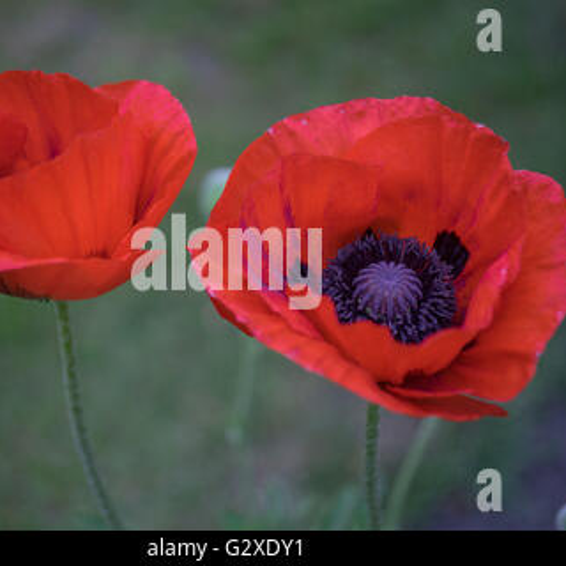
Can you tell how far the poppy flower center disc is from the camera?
0.424 metres.

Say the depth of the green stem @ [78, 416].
0.440 metres.

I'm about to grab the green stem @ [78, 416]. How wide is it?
0.005 metres.

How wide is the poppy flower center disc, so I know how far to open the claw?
0.046 metres.

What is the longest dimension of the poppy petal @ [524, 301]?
0.070 metres.

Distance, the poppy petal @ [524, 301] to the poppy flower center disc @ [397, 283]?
0.054 metres.

